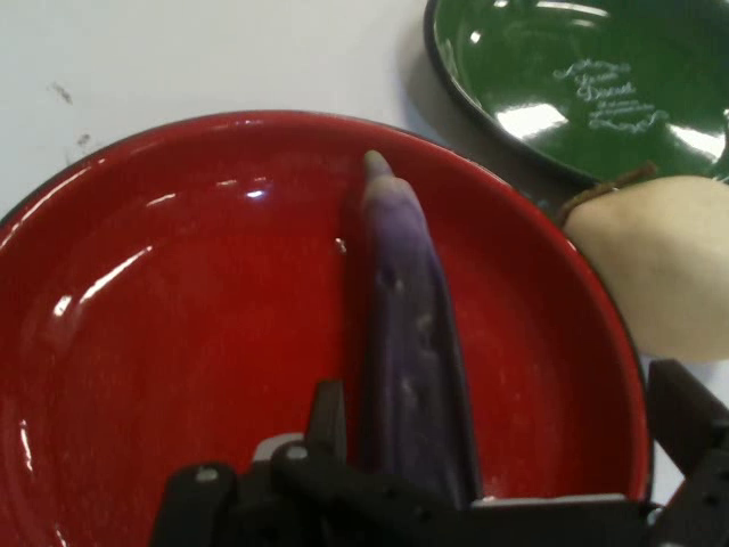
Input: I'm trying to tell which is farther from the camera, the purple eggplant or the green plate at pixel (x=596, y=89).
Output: The green plate
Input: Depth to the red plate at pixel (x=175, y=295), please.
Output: About 27.9 centimeters
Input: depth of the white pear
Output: About 26.5 centimeters
